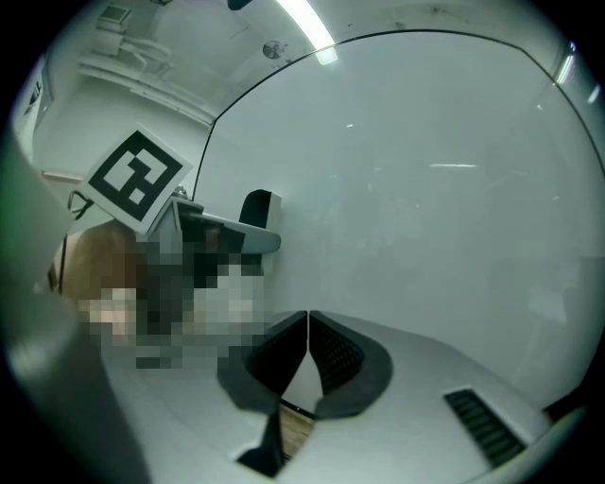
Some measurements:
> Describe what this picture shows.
A fisheye view from a gripper with black fingertips shows a large, pale, glossy board, a black-and-white square marker and a pixelated area on the left.
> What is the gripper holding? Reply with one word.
Nothing
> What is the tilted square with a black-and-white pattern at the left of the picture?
A printed fiducial marker
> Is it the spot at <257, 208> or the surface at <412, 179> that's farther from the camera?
Between the spot at <257, 208> and the surface at <412, 179>, the greater distance from the camera belongs to the spot at <257, 208>.
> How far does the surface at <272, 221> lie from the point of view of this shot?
The distance between the lens and the surface at <272, 221> is 18.4 centimeters.
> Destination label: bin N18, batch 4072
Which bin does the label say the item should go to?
The item should go to bin N18.
